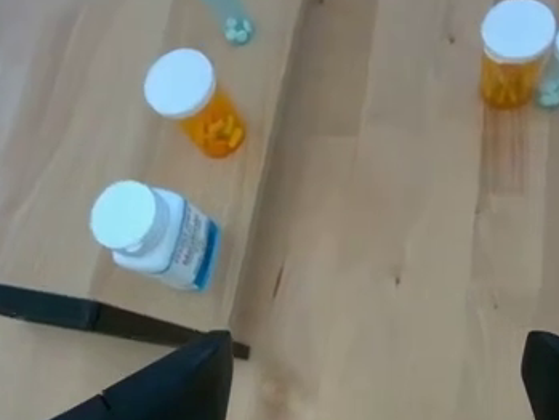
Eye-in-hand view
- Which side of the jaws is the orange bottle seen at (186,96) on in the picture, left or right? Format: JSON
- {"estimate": "left"}
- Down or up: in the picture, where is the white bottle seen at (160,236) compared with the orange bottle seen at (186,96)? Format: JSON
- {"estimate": "down"}
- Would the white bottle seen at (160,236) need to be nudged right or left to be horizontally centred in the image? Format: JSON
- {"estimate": "right"}
